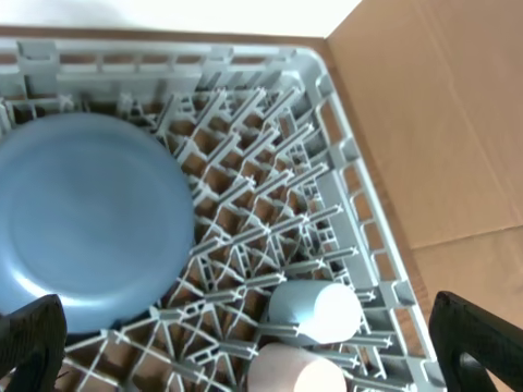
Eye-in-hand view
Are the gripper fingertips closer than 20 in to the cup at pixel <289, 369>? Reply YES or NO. YES.
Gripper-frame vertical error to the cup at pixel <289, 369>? Down 8.8 in.
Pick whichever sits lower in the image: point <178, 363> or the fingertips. Point <178, 363>.
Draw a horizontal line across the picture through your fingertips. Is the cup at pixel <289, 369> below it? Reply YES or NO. YES.
